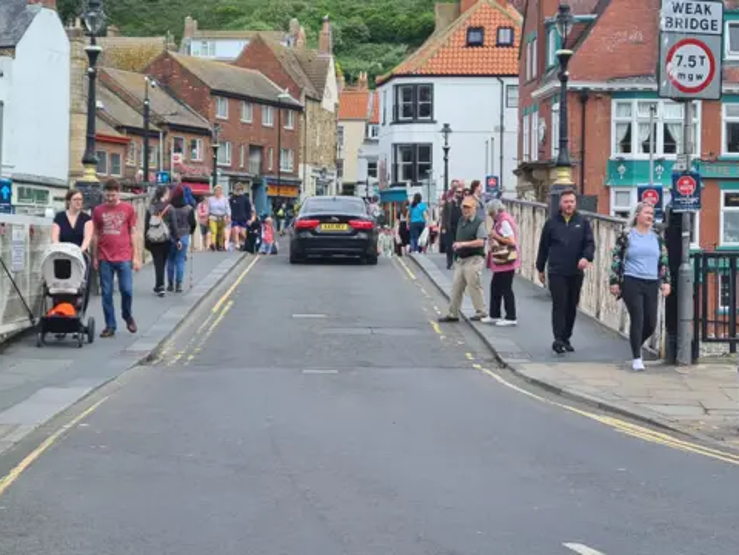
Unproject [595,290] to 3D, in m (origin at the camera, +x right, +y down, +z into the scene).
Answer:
(3.48, 0.20, 20.41)

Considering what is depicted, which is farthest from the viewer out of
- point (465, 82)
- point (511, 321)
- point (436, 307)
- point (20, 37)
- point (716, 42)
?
point (465, 82)

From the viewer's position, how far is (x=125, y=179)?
65206 mm

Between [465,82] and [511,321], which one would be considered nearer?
[511,321]

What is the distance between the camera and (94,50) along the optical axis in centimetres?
2328

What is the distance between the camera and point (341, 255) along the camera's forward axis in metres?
31.2

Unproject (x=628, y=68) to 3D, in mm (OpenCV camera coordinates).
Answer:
(9293, -7473, 47427)

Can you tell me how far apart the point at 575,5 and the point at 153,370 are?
37.9 meters

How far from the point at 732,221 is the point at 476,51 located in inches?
1093

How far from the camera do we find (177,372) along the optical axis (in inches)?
589

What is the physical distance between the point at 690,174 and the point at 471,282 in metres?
4.98

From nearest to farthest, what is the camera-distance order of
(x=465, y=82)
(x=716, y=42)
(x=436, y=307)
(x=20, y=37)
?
(x=716, y=42) → (x=436, y=307) → (x=20, y=37) → (x=465, y=82)

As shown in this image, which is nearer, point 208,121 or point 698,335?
point 698,335

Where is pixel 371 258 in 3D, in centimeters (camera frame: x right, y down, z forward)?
(5, -45, 3133)

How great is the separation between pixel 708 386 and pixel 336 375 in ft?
13.2

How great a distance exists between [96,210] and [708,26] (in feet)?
26.4

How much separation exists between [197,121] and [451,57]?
15.3 metres

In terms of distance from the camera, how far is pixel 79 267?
53.0 feet

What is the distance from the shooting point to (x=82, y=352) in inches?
633

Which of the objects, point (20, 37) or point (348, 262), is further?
point (20, 37)

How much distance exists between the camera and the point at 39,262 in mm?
17411

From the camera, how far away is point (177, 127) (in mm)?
73753

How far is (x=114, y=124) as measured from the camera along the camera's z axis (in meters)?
65.8
